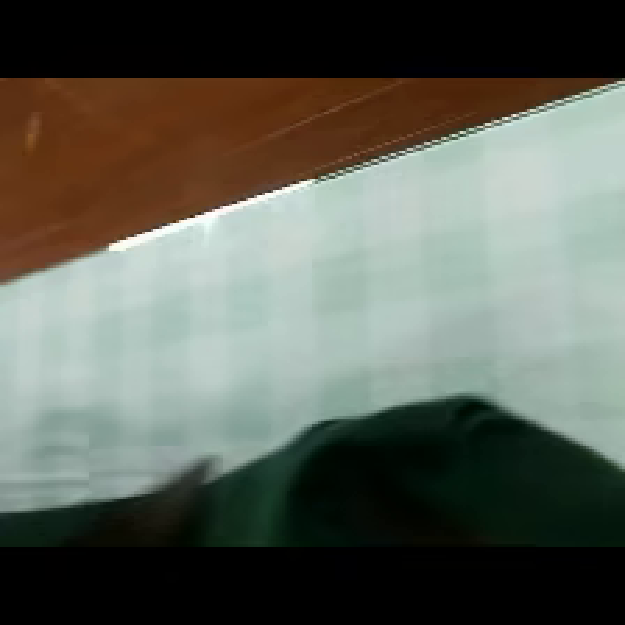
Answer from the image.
which is nearer, pixel column 461, row 179 or pixel column 202, row 221
Answer: Pixel column 461, row 179.
What is the distance between pixel column 417, row 196 and pixel column 202, row 221, measured point to point, in cm?
Answer: About 18.1 cm.
Report the depth value at pixel column 400, row 154. Answer in cm.
Answer: About 40.6 cm.
Pixel column 417, row 196 is how far from the camera, in cm?
Answer: About 39.3 cm.
Relative to the camera, is pixel column 419, row 143 farther off than pixel column 62, row 486? Yes or no?
Answer: No.
How far is pixel column 461, row 179 to pixel column 419, row 143, in cm?
Answer: About 4.1 cm.
How far away from the viewer does pixel column 352, row 403 sit, in cm?
Answer: About 39.6 cm.
